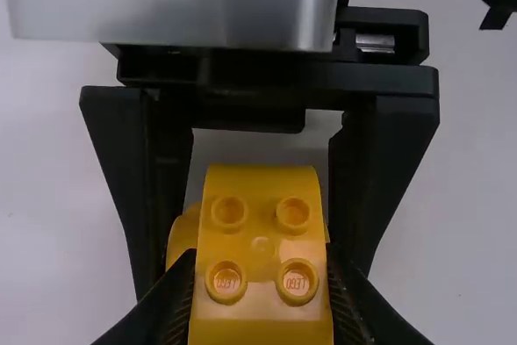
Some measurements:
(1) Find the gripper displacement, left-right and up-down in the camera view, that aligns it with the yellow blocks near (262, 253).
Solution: 0.0 cm to the right; 1.0 cm up
